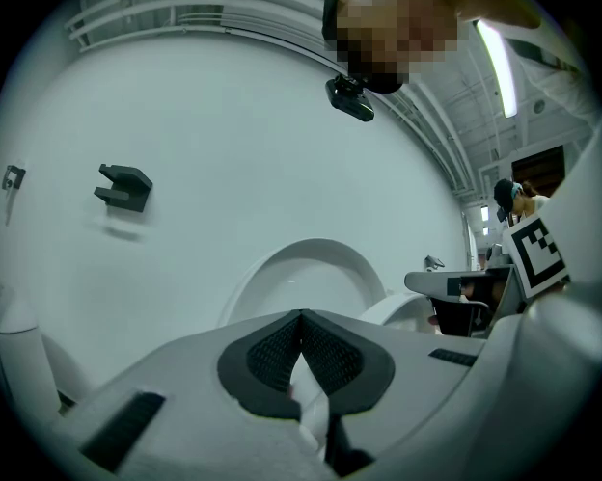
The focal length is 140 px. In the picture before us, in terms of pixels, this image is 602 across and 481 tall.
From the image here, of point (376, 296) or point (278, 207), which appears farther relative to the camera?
point (278, 207)

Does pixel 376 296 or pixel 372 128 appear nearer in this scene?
pixel 376 296

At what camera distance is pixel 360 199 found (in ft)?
2.167

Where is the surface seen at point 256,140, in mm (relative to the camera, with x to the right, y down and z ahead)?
(-169, -380, 475)

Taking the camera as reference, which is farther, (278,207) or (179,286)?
(278,207)

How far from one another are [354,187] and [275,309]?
64.7 cm

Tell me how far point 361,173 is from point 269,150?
480mm

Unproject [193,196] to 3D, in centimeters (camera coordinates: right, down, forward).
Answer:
(-32.4, -13.4, 37.1)

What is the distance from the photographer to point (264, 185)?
471mm

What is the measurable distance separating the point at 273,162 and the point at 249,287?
0.470 meters

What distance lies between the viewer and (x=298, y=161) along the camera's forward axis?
54.1 cm

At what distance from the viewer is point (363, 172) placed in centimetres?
70.5

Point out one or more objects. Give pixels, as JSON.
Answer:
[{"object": "dark bracket", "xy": [123, 186]}]

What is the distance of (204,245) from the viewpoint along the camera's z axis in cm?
37.2

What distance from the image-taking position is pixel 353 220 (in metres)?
0.619

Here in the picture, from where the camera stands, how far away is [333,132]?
0.660 meters

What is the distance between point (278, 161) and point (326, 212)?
0.269 m

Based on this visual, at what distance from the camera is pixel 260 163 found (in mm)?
474
